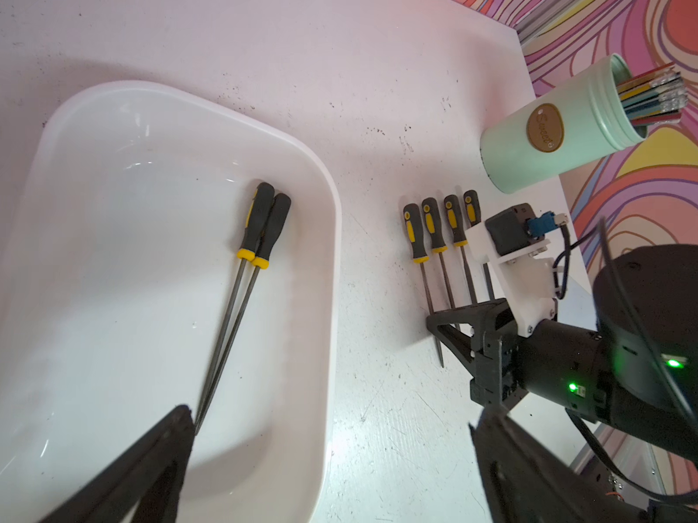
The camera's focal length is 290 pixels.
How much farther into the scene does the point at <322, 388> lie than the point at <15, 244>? about 84 mm
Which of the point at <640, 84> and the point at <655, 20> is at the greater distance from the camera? the point at <655, 20>
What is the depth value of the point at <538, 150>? about 400 mm
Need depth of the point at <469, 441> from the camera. about 339 mm
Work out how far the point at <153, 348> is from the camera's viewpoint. about 191 mm
